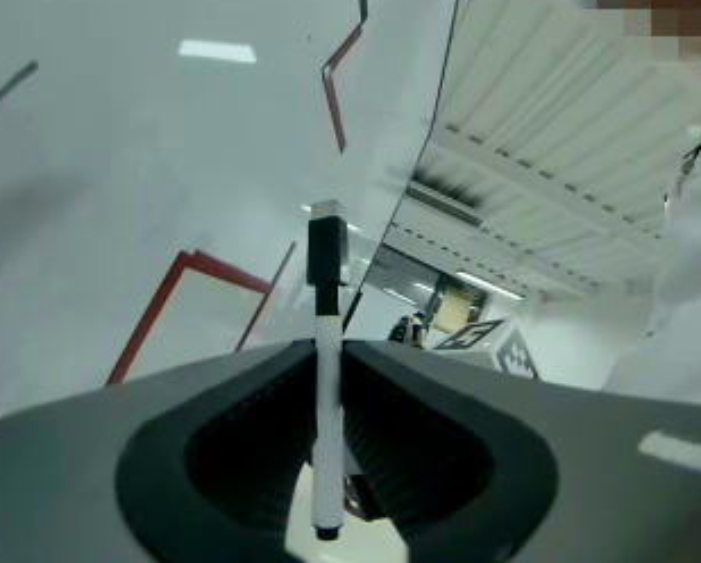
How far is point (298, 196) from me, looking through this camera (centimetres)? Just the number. 25.7
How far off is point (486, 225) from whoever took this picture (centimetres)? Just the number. 417.1
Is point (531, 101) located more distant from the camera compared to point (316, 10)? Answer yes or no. yes
